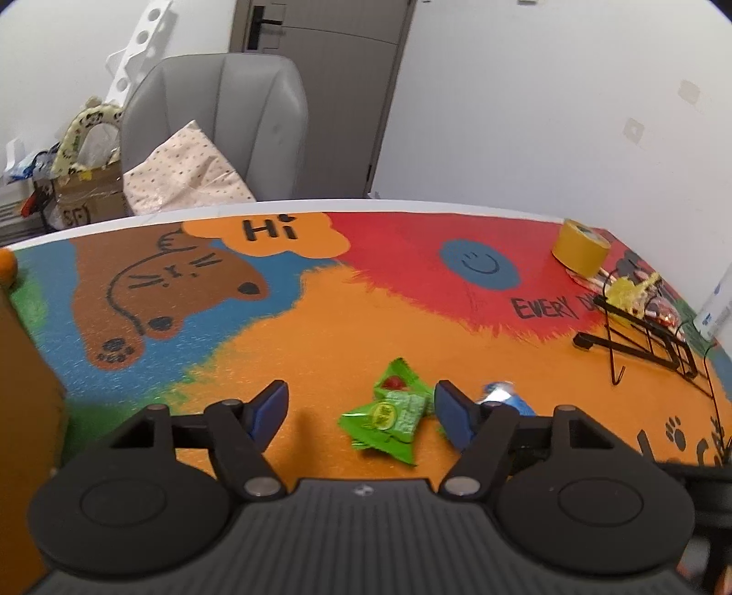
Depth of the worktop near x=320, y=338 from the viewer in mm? 231
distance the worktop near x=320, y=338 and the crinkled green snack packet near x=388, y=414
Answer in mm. 83
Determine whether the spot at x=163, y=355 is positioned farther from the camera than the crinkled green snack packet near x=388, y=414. yes
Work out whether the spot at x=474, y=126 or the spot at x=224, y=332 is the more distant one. spot at x=474, y=126
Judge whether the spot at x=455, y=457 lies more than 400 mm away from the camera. no
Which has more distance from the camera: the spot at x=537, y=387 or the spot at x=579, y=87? spot at x=579, y=87
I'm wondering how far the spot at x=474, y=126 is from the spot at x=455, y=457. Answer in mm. 1234
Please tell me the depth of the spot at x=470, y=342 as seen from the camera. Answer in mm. 256
